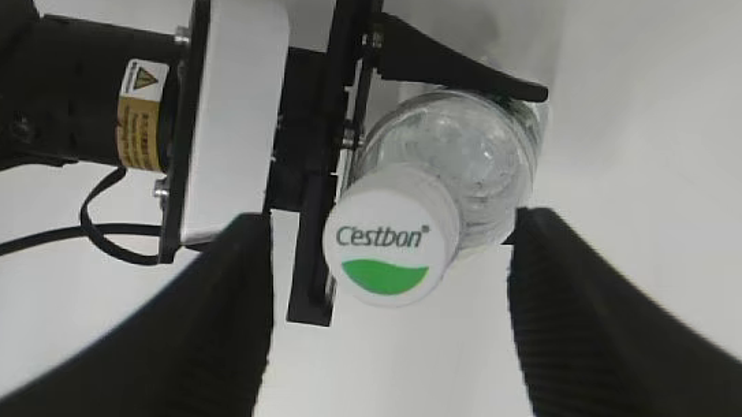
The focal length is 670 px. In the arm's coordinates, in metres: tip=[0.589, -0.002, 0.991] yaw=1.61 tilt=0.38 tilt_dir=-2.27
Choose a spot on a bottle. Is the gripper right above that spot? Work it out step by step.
Bottle: at (458, 151)
Where the gripper would land: (449, 182)
Offset right in the picture ≈ -0.008 m
Offset up in the picture ≈ -0.005 m (as if seen from straight overhead; perspective puts the point's pixel above the landing spot)
Picture right, in the arm's axes = (cos(yaw), sin(yaw)) = (cos(1.61), sin(1.61)) = (-0.039, 0.999)
Picture up, in the arm's axes = (-sin(yaw), cos(yaw)) = (-0.999, -0.039)
Move = offset right * picture right + offset up * picture up = -0.008 * (-0.039, 0.999) + (-0.005) * (-0.999, -0.039) = (0.005, -0.008) m
New position = tip + move = (0.589, -0.002) + (0.005, -0.008) = (0.594, -0.010) m
Length of the move = sqrt(0.005^2 + (-0.008)^2) = 0.009 m
Lined up (within 0.02 m)? 0.009 < 0.02, so yes
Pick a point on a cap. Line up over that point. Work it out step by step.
Cap: at (386, 253)
Where the gripper would land: (449, 182)
Offset right in the picture ≈ -0.014 m
Offset up in the picture ≈ -0.015 m
Picture right, in the arm's axes = (cos(yaw), sin(yaw)) = (cos(1.61), sin(1.61)) = (-0.039, 0.999)
Picture up, in the arm's axes = (-sin(yaw), cos(yaw)) = (-0.999, -0.039)
Move = offset right * picture right + offset up * picture up = -0.014 * (-0.039, 0.999) + (-0.015) * (-0.999, -0.039) = (0.016, -0.013) m
New position = tip + move = (0.589, -0.002) + (0.016, -0.013) = (0.605, -0.015) m
Length of the move = sqrt(0.016^2 + (-0.013)^2) = 0.021 m
Lined up before moving (within 0.02 m)? 0.021 >= 0.02, so no
